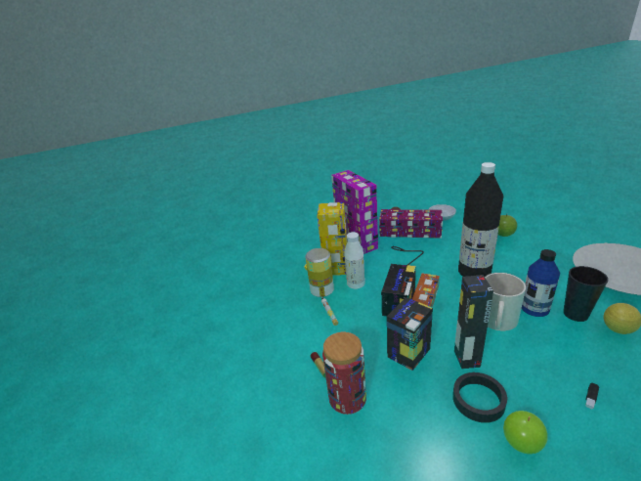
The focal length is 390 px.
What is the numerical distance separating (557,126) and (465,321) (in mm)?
1829

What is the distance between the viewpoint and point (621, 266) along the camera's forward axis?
3.368 ft

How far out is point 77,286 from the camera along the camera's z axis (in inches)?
48.27

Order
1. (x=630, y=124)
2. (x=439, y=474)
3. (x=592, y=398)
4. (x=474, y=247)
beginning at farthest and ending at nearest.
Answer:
(x=630, y=124) > (x=474, y=247) > (x=592, y=398) > (x=439, y=474)

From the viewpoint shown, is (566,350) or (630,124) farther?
(630,124)

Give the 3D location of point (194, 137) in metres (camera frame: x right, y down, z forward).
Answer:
(-0.853, -0.701, 2.670)

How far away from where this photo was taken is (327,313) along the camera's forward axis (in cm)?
98.5

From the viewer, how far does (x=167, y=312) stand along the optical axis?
1069mm

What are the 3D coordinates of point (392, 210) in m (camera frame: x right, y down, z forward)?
(0.242, -0.100, 1.303)

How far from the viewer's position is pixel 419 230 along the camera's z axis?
4.101 ft

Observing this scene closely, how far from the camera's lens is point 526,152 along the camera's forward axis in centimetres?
181.3

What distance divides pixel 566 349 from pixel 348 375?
49.5cm

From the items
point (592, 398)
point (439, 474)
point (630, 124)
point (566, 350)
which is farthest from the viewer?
point (630, 124)

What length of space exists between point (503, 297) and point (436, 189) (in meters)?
0.81

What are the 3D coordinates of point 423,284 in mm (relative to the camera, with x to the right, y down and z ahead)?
(268, 113, 999)

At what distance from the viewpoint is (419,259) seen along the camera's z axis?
1.16m

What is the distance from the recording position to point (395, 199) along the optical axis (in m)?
1.52

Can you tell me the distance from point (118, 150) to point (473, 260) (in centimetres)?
242.7

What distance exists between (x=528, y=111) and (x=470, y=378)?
7.089 feet

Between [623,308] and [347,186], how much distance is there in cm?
72.3

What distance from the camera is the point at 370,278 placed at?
43.51 inches

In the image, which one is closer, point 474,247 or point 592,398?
point 592,398
